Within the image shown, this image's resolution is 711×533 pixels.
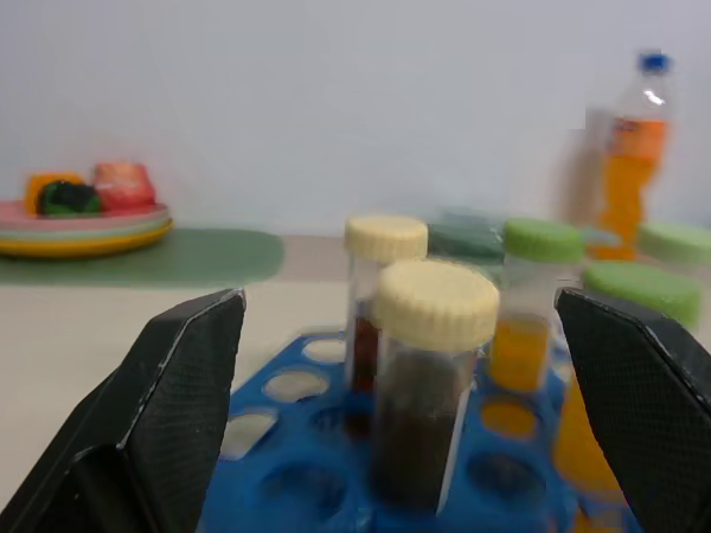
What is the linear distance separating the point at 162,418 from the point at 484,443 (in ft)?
0.480

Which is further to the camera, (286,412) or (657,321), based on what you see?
(286,412)

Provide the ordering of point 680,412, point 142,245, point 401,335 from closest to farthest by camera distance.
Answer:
point 680,412
point 401,335
point 142,245

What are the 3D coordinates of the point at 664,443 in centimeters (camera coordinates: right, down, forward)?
(4.5, 2.6, 6.7)

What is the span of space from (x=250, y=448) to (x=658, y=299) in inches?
5.99

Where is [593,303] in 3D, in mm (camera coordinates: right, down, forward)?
(45, 7, 88)

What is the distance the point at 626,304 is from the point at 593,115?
0.629 m

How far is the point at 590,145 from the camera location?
2.056 feet

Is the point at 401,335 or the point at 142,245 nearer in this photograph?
the point at 401,335

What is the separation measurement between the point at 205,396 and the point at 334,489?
0.302ft

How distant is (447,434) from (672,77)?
67.3 cm

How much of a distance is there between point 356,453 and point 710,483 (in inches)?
4.98

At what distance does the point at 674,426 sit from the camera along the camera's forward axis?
6.5cm

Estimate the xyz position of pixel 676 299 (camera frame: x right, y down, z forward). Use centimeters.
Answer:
(9.3, 0.9, 13.3)

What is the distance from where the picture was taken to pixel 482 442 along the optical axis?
18.1 centimetres

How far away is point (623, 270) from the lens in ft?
0.492

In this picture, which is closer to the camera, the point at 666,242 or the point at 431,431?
the point at 431,431

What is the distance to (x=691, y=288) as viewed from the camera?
0.140 m

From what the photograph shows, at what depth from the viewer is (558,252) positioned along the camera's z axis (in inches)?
7.68

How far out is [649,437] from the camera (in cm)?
7.0

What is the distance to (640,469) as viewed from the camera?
73 mm

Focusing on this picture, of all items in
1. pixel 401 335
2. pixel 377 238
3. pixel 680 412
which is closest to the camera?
pixel 680 412

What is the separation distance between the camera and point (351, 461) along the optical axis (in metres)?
0.167
